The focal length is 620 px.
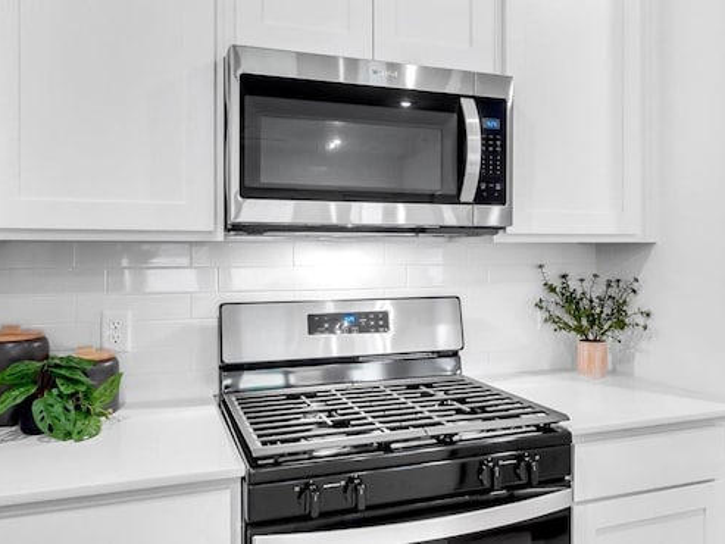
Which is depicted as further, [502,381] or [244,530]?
[502,381]

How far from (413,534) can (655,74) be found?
5.25 ft

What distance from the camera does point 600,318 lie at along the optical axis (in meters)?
2.14

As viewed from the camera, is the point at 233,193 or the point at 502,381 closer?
the point at 233,193

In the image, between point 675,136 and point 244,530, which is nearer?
point 244,530

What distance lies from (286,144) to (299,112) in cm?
9

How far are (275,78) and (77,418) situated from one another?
3.01 feet

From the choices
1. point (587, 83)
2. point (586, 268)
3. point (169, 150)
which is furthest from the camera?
point (586, 268)

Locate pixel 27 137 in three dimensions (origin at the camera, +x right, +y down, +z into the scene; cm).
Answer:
(-74, -30, 139)

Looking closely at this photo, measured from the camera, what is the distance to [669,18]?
195 centimetres

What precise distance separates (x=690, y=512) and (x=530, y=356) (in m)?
0.70

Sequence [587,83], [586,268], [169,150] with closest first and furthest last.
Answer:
[169,150] → [587,83] → [586,268]

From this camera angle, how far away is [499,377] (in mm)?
2136

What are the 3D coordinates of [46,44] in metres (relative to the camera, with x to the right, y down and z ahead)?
(-0.71, -0.51, 1.40)

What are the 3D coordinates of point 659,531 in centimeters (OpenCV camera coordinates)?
(79, 69, 165)

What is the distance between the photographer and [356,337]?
1.92 meters

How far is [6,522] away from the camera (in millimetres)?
1136

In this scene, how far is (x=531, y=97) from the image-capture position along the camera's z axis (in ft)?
5.97

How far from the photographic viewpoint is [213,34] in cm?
153

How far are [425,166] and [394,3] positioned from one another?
448 mm

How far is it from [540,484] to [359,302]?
748mm

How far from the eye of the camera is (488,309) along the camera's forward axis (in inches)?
84.4

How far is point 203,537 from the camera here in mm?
1253
